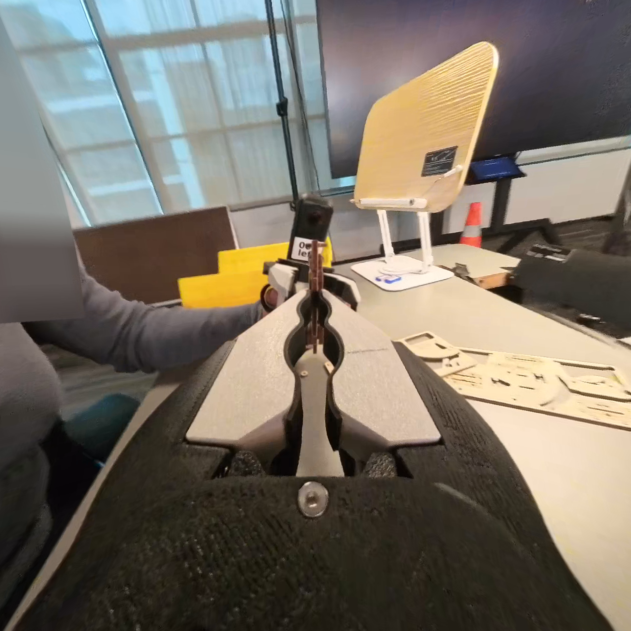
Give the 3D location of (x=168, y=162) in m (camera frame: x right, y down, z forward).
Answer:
(-1.391, -1.450, 2.503)

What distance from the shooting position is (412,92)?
51.2 cm

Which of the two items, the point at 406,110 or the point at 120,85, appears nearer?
the point at 406,110

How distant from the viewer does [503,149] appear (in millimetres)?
1404

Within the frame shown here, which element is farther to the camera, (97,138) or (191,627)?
(97,138)

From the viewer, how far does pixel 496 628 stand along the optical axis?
0.037 m

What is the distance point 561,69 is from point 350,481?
2.087 m

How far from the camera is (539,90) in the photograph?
51.39 inches

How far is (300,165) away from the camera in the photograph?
2.651 m

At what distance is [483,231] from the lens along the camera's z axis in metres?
1.656

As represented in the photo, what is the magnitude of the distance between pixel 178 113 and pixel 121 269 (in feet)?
4.917

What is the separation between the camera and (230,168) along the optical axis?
2582mm

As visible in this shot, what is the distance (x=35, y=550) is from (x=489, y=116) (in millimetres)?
2017

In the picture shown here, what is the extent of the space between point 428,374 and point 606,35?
7.201 ft

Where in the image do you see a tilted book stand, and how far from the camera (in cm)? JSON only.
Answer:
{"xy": [427, 136], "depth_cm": 48.2}

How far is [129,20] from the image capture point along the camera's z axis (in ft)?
6.849

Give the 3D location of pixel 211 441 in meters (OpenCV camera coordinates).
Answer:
(-0.025, 0.031, 0.064)

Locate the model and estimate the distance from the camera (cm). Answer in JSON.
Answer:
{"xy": [315, 273], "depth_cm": 14.1}
